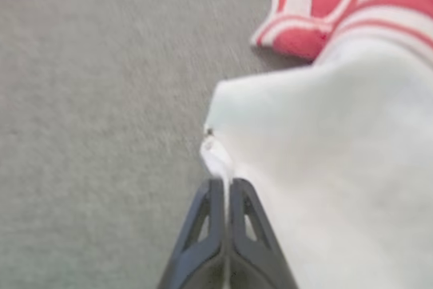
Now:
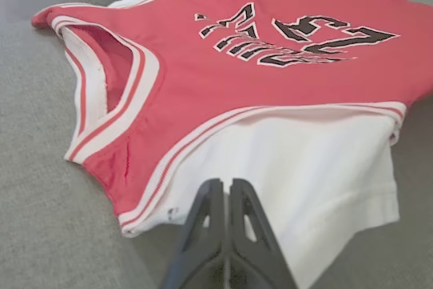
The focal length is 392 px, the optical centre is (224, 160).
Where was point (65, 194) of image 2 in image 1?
[134, 40]
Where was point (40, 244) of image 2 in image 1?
[85, 81]
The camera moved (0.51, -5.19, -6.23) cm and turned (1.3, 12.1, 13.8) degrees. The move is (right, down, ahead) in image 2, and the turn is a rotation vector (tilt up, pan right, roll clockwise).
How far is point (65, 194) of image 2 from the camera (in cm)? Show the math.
Match in image 1: (134, 40)
Lens distortion: small
Without the rotation = (134, 40) rotated by (-1.3, -12.1, -13.8) degrees = (15, 77)
Shift in y = 77 - 194 = -117 px
Pixels from centre = 77 - 160 = -83 px
Depth = (focal length · move down - pixels from centre · move ahead) / shift = (392 · (-5.19) - (-83) · (-6.23)) / (-117) = (-2034.48 - 517.09) / (-117) = -2551.57 / (-117) = 21.8 cm
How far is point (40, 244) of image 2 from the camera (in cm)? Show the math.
Match in image 1: (85, 81)
Lens distortion: small
Without the rotation = (85, 81) rotated by (-1.3, -12.1, -13.8) degrees = (-32, 132)
Shift in y = 132 - 244 = -112 px
Pixels from centre = 132 - 160 = -28 px
Depth = (focal length · move down - pixels from centre · move ahead) / shift = (392 · (-5.19) - (-28) · (-6.23)) / (-112) = (-2034.48 - 174.44) / (-112) = -2208.92 / (-112) = 19.7 cm
